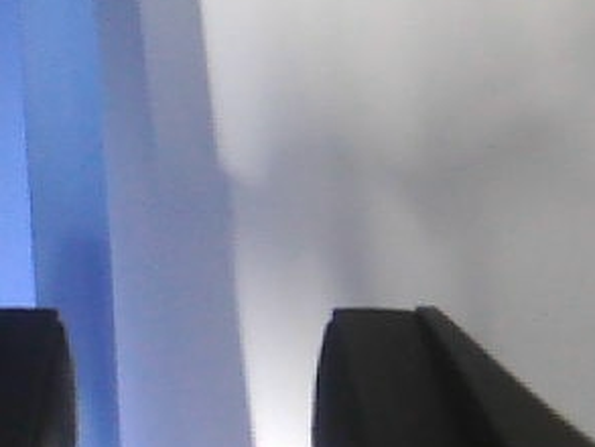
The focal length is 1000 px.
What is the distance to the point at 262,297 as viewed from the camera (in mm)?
172

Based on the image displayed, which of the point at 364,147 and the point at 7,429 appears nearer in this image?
the point at 7,429

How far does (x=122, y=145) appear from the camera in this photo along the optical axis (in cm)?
17.9

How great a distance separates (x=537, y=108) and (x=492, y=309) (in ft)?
0.10

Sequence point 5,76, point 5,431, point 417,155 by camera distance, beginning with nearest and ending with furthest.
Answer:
point 5,431 < point 417,155 < point 5,76

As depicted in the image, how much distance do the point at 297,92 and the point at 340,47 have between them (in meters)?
0.01

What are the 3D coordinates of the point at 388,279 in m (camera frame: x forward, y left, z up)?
(0.164, -0.014, -0.009)

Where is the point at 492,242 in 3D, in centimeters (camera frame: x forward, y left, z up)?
(15.7, -2.9, -0.3)

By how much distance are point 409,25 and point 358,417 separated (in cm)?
8.1

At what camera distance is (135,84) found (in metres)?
0.18

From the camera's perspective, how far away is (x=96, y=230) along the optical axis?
0.14m

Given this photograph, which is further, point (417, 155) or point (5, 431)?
point (417, 155)

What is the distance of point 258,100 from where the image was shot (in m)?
0.18

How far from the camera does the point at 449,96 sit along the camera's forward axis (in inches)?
6.35

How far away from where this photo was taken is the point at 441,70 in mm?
162

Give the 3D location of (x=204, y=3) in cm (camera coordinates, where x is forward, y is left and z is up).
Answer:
(18.2, 1.7, 4.0)

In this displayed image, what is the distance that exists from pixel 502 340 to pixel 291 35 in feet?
0.20

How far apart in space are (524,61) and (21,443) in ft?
0.33

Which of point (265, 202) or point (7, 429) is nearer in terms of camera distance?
point (7, 429)

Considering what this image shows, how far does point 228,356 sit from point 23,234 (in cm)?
4.5

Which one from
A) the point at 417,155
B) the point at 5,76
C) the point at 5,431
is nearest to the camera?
the point at 5,431

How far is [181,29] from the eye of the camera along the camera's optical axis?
17.9cm

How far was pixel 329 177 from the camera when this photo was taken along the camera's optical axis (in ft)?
0.56
